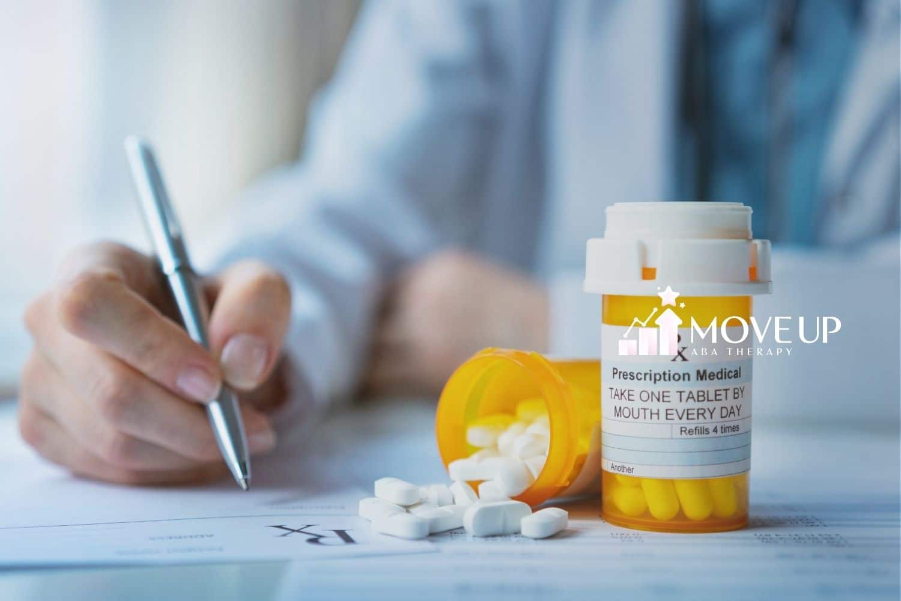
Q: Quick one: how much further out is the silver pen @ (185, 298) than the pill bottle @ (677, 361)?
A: About 7.0 centimetres.
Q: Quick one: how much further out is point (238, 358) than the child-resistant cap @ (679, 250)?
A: About 6.0 centimetres.
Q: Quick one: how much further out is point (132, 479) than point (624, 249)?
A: About 6.2 centimetres.
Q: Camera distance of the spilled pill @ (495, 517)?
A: About 32.1 centimetres.
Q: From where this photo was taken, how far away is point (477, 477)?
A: About 34.4 centimetres.
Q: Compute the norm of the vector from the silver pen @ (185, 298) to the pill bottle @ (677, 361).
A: About 15.2 centimetres.
